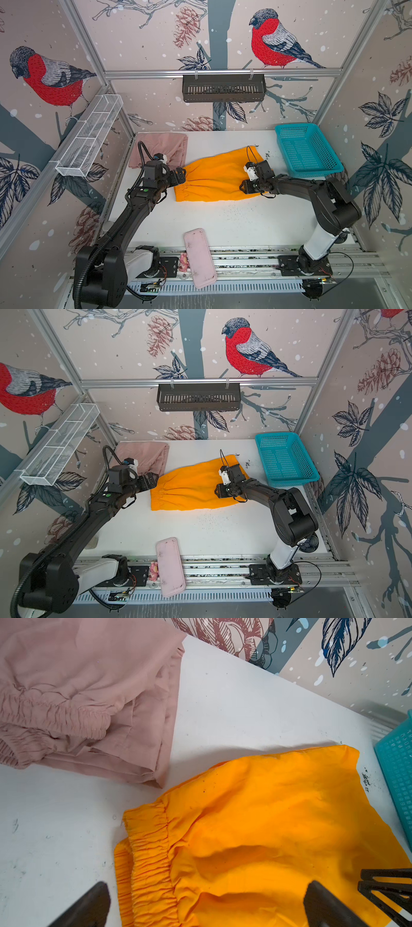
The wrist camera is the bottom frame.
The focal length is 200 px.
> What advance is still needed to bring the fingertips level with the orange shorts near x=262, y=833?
Looks like 16.6 centimeters.
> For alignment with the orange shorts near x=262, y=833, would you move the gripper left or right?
Pretty sure it's right.
